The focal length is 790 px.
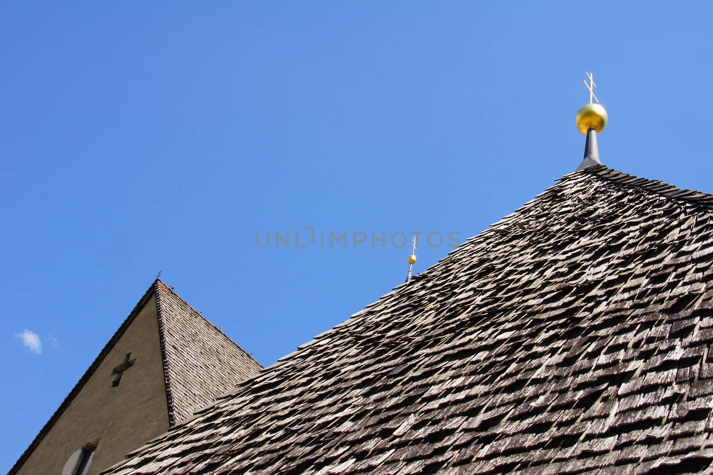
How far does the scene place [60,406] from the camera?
13.2 meters

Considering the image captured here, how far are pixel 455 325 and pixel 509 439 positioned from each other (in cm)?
194

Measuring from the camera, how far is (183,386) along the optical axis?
11828mm

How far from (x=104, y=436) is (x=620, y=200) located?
8.55m

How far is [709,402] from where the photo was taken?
3.06m

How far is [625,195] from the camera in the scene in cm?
676

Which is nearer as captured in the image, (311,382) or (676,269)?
(676,269)

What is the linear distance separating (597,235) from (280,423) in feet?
8.87

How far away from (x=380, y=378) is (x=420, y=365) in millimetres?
299

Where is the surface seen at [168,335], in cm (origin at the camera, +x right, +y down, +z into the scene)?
(-312, 163, 1309)

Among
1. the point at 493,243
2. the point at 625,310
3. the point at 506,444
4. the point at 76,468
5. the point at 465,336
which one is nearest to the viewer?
the point at 506,444

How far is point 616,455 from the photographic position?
3.02 meters

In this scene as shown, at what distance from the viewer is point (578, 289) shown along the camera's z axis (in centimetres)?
492

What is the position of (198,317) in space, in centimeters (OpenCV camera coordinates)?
(-300, 152, 1495)

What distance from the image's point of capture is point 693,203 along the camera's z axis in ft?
18.6

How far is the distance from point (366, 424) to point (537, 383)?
110cm

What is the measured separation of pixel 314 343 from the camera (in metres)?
7.17

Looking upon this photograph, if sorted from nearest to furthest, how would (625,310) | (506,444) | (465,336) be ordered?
1. (506,444)
2. (625,310)
3. (465,336)

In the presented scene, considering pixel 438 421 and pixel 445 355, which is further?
pixel 445 355

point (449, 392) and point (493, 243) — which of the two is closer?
point (449, 392)

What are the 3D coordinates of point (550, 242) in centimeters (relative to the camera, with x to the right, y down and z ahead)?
(155, 4, 628)

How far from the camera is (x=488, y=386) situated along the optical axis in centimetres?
420

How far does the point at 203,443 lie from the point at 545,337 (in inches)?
107
